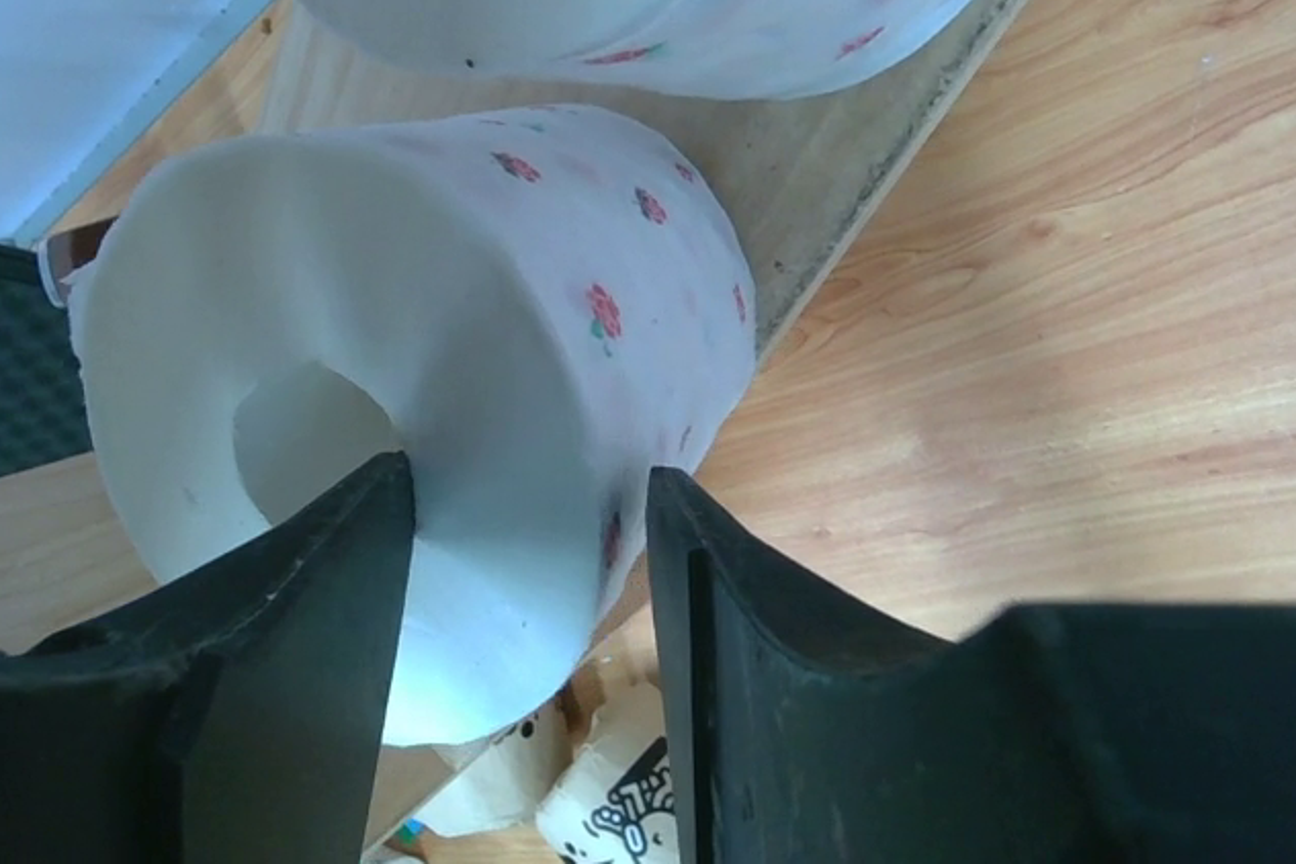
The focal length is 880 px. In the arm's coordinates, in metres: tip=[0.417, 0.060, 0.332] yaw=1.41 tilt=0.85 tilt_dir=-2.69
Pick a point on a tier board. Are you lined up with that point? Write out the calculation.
Tier board: pixel (848, 168)
Where the gripper would land if lowered vertically: (527, 473)
Offset right in the picture ≈ 0.022 m
Offset up in the picture ≈ 0.050 m
Picture right, in the arm's axes = (cos(yaw), sin(yaw)) = (cos(1.41), sin(1.41)) = (0.160, 0.987)
Picture up, in the arm's axes = (-sin(yaw), cos(yaw)) = (-0.987, 0.160)
Move = offset right × picture right + offset up × picture up = 0.022 × (0.160, 0.987) + 0.050 × (-0.987, 0.160) = (-0.046, 0.030) m
Goal = tip + move = (0.417, 0.060) + (-0.046, 0.030) = (0.371, 0.090) m
Distance to move = √((-0.046)² + 0.030²) = 0.055 m
Lined up (within 0.02 m)? 0.055 ≥ 0.02, so no
